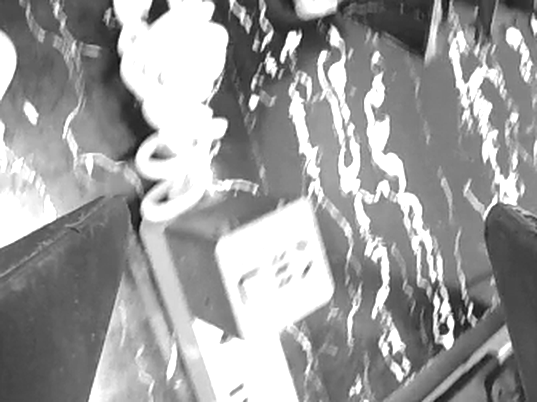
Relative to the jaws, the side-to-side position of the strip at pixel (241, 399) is 4.2 centimeters to the left.
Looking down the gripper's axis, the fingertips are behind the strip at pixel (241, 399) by 3.6 centimeters.
